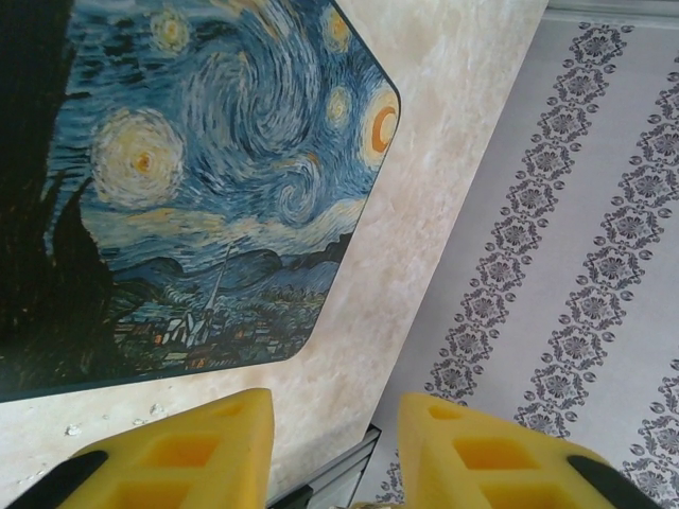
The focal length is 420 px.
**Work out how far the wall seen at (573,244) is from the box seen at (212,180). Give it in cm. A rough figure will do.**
61 centimeters

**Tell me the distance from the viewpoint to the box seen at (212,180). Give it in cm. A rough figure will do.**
12 centimeters

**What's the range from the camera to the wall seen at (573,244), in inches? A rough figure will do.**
23 inches

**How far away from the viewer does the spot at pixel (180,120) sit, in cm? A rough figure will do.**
10 centimeters

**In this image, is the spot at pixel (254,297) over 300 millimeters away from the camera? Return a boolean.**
false

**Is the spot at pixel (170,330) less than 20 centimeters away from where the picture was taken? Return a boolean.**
true

